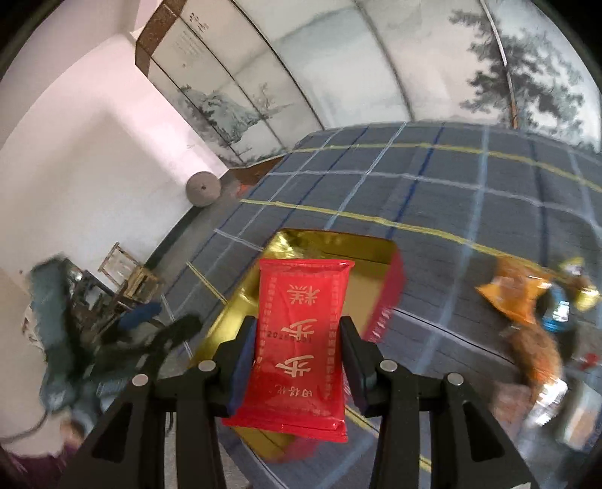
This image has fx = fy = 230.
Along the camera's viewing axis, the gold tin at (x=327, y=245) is 289 mm out.
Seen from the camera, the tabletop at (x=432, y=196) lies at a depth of 277 mm.
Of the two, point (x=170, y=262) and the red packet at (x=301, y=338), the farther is point (x=170, y=262).
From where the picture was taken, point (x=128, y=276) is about 2059 mm away.
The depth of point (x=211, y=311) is 371 mm.
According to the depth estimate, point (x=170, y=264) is 2375 mm from the camera.
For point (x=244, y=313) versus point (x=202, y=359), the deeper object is point (x=244, y=313).
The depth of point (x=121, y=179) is 2092 mm.
